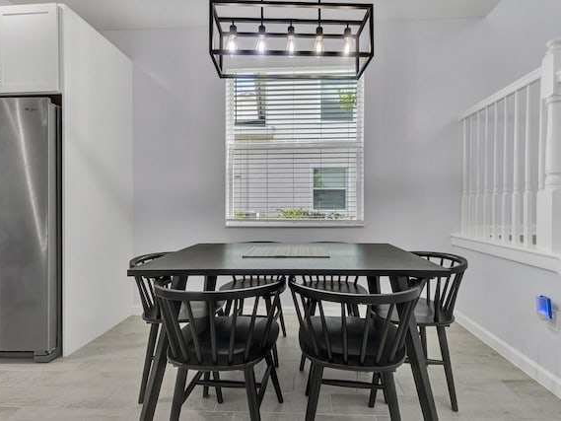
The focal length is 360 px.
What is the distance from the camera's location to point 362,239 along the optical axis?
3468 mm

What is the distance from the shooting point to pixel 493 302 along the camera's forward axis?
8.90 feet

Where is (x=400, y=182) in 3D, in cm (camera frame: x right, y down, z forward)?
(117, -27, 344)

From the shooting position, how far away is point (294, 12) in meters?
3.25

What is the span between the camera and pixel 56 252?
8.64 feet

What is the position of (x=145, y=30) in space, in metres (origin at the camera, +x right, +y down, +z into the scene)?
(-1.35, -1.80, 3.62)

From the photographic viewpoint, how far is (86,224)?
9.49ft

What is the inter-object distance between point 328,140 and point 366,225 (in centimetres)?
92

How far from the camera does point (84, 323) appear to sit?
2.84m

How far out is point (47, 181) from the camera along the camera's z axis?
2.54m

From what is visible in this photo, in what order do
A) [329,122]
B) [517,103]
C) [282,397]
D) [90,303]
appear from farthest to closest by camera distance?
[329,122] → [90,303] → [517,103] → [282,397]

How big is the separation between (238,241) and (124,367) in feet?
4.87

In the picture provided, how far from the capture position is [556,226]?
2011 millimetres

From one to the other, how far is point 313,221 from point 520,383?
201 centimetres

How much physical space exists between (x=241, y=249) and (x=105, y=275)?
1.51 m

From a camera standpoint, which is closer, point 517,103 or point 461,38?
point 517,103

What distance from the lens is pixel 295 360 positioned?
8.17 feet

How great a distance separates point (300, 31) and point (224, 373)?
3.09m

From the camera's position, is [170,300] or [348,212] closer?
[170,300]

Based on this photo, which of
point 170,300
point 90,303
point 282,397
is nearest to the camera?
point 170,300

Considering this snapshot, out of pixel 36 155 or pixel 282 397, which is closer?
pixel 282 397

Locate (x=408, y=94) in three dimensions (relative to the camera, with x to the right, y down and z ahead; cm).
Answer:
(124, -113, 342)

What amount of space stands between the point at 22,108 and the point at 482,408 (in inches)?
135
